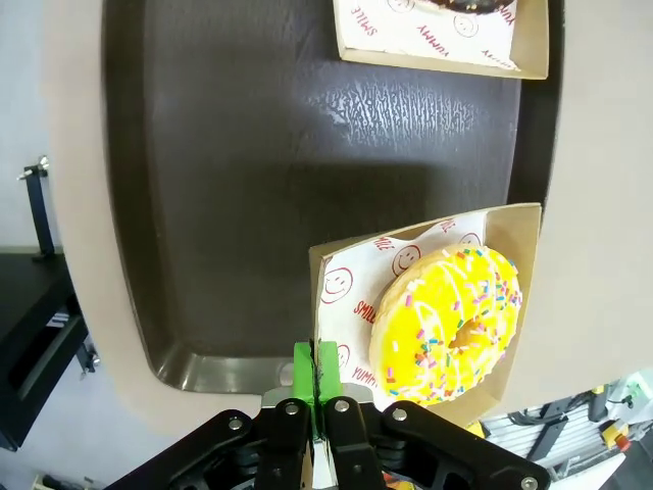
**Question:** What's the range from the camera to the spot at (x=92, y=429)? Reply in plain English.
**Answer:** It's about 150.9 centimeters away.

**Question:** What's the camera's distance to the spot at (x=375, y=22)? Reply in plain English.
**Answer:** 18.7 centimeters from the camera.

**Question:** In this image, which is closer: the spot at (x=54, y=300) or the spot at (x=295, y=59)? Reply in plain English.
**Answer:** Closer: the spot at (x=295, y=59)

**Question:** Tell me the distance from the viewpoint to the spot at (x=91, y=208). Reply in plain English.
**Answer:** Approximately 22.8 centimeters.

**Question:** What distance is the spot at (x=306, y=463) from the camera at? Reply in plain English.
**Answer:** Its depth is about 7.8 centimeters.

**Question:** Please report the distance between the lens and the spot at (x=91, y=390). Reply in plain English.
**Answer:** Maybe 138.9 centimeters.

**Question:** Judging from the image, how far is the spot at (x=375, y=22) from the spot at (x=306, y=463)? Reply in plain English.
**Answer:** 21.6 centimeters or so.

